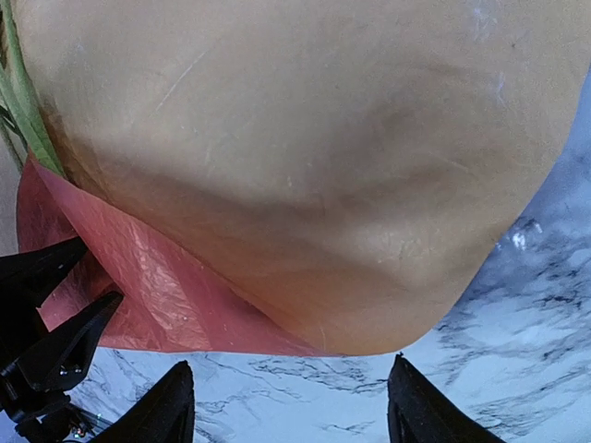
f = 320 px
- Which is farther from the spot the photo was taken from, pixel x=211, y=334 or pixel x=389, y=314?
- Pixel x=211, y=334
- Which is farther from the spot the photo was taken from, pixel x=207, y=413 or pixel x=95, y=223?
- Pixel x=207, y=413
- Which is farther from the spot the photo was taken from, pixel x=501, y=317 or pixel x=123, y=328?
- Pixel x=123, y=328
